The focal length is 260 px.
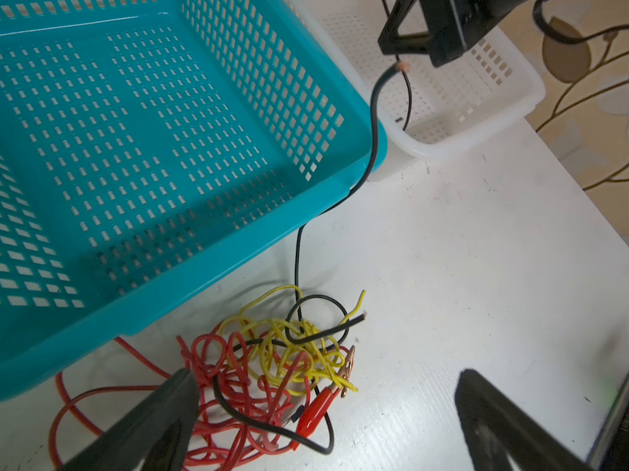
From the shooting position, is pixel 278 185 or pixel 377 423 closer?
pixel 377 423

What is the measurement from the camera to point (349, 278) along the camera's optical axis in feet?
0.865

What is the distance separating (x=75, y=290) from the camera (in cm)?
19.3

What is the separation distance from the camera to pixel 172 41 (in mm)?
314

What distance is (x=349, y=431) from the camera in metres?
0.215

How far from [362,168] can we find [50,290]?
0.212 meters

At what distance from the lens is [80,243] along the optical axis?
21.5 cm

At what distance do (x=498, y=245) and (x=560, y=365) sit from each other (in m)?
0.143

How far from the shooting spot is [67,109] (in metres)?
0.253

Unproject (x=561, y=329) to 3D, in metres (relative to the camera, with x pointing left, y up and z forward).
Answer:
(-0.306, -0.109, 0.307)

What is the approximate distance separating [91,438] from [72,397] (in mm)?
29

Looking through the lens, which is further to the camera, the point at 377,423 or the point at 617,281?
the point at 617,281

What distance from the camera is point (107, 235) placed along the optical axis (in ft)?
0.734

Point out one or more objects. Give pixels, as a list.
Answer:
- cables [274, 367]

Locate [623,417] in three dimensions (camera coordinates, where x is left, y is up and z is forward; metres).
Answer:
(-0.355, -0.195, 0.281)

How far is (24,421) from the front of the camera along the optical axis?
0.576 ft

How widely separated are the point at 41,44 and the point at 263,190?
0.250 m

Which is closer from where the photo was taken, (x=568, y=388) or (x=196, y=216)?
(x=196, y=216)
